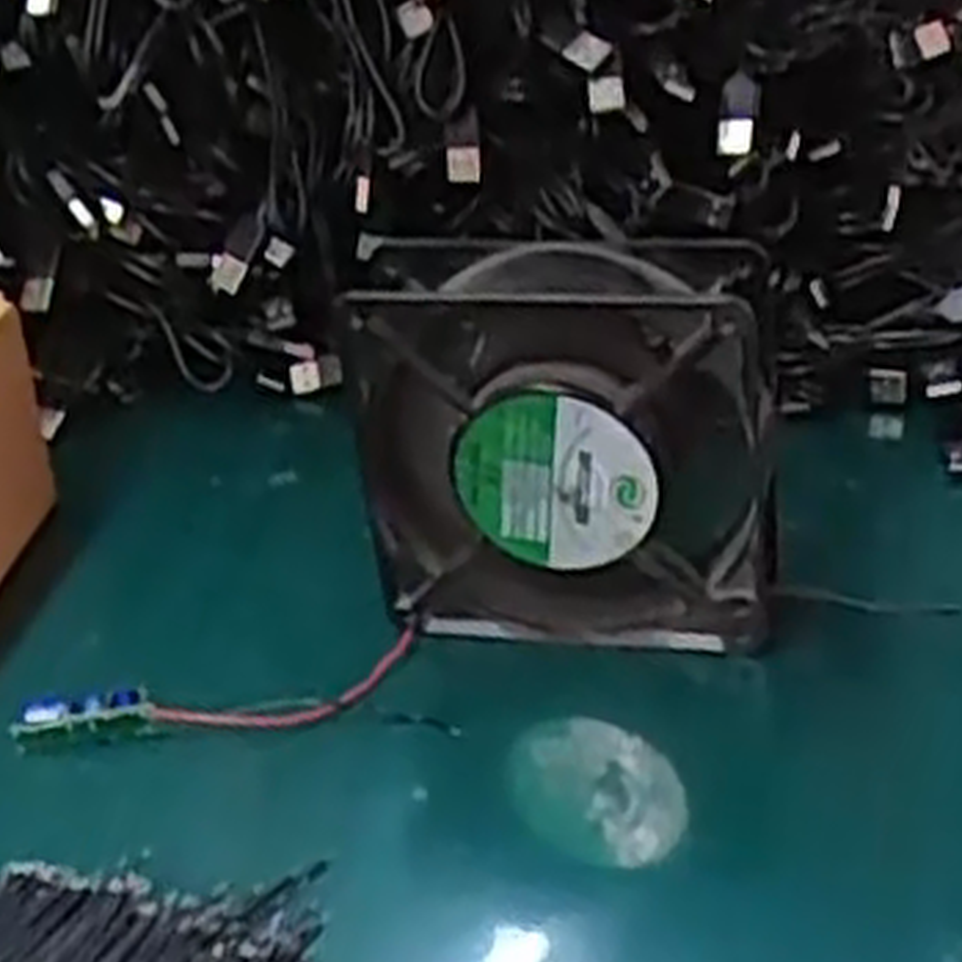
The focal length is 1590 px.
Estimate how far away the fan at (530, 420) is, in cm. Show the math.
Opposite edges: (354, 439), (774, 439)
True size ≈ 12.7 cm
Size in the image = 774 - 354 = 420 px
Depth = focal length × true size / size in the image = 1590 × 12.7 / 420 = 48.1 cm
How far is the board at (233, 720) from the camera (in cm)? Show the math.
Opposite edges: (15, 739), (413, 649)
True size ≈ 12.3 cm
Size in the image = √((413 - 15)² + (739 - 649)²) = 408 px
Depth = focal length × true size / size in the image = 1590 × 12.3 / 408 = 47.9 cm
